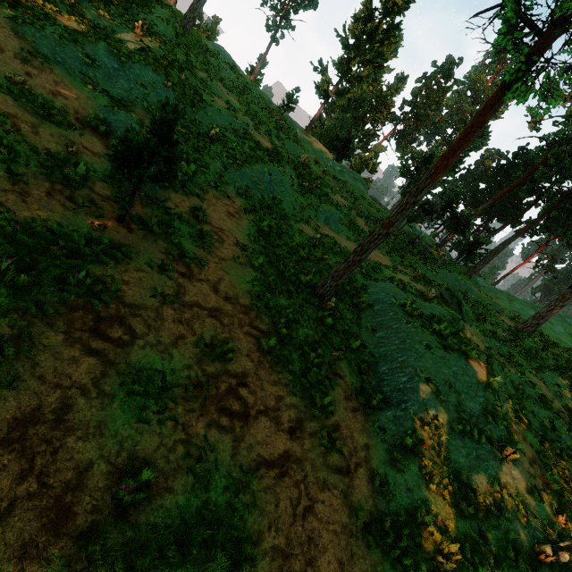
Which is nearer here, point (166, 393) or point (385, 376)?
point (166, 393)

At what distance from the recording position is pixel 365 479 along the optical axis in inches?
287

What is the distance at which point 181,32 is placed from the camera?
21.4m

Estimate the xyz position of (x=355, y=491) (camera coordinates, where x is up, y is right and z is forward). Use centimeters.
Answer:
(-491, 166, 684)

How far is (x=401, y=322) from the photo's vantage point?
1247 cm

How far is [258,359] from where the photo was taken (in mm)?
8078

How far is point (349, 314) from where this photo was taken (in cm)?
1273

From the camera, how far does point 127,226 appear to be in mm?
8320

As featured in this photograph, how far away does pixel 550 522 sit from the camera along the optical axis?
798 centimetres

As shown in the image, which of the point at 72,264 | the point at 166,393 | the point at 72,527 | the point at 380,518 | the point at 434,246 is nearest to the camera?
the point at 72,527

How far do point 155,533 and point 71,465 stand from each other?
1.58 m

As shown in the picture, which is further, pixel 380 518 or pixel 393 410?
pixel 393 410

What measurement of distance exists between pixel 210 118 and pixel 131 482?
1903cm

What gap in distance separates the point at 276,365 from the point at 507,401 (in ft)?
34.6

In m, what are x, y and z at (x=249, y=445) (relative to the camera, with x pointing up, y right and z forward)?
(-3.42, -0.78, 6.13)

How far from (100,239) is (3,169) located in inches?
98.4

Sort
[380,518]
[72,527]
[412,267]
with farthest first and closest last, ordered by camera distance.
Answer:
[412,267], [380,518], [72,527]

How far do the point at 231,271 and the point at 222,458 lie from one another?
604 centimetres

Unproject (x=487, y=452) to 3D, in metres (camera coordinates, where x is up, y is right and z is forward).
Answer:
(-5.14, 6.21, 8.81)

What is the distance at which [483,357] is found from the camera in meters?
12.6

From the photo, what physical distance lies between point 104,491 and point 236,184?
14379 mm

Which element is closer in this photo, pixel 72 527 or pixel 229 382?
pixel 72 527

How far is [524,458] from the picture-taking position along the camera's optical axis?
9367 mm
